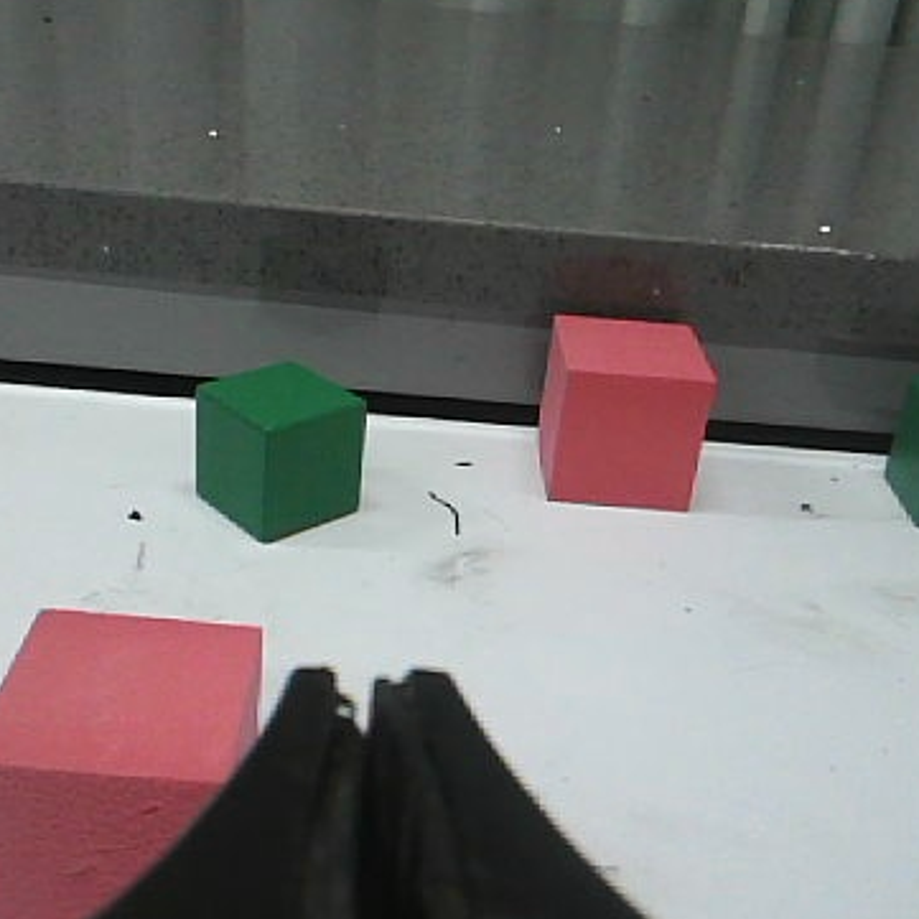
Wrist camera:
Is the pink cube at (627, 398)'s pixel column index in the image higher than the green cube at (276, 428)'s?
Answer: yes
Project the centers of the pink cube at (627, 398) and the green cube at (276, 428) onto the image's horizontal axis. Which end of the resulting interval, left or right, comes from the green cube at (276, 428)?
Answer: left
